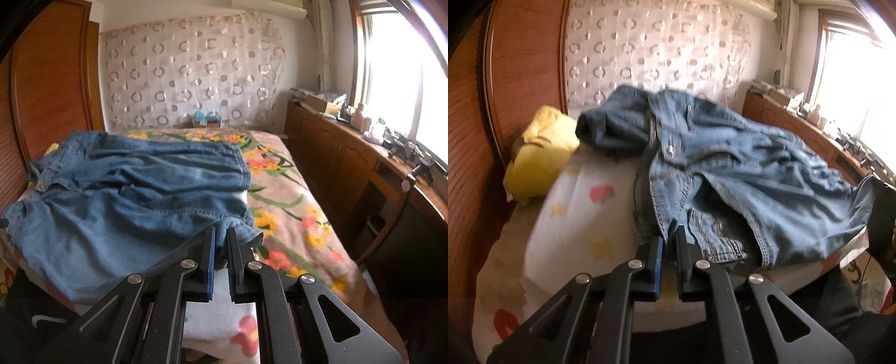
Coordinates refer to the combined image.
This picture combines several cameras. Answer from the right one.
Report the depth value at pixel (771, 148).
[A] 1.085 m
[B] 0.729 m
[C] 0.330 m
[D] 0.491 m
[C]

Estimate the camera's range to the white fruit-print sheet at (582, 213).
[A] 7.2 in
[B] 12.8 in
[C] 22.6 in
[A]

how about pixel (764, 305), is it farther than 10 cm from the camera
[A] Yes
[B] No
[B]

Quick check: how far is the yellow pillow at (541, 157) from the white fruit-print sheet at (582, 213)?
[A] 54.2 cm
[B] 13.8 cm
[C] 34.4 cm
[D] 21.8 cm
[C]

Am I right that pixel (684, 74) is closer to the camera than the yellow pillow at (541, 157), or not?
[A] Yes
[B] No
[B]

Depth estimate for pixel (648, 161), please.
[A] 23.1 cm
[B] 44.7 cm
[A]

